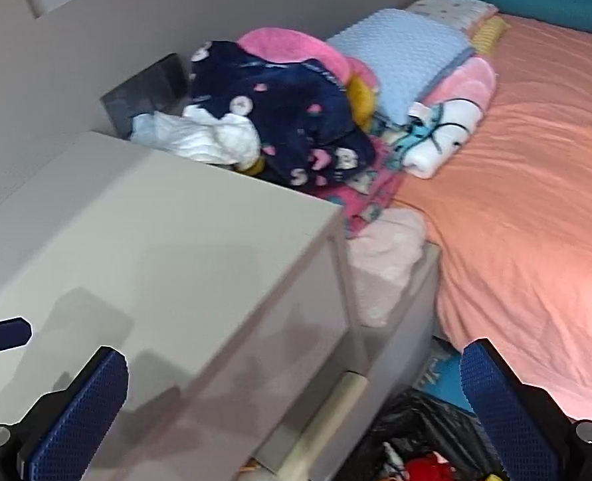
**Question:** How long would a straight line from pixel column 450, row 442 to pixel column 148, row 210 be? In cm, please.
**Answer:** approx 68.9 cm

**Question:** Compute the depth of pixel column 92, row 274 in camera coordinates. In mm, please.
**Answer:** It's about 355 mm away.

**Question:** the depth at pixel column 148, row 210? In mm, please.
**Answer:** I'd say 404 mm.

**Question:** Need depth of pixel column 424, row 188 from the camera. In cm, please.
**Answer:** About 72.2 cm.

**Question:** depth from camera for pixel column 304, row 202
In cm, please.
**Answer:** 35.9 cm or so.

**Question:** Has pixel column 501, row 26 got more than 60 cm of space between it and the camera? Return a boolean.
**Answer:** True

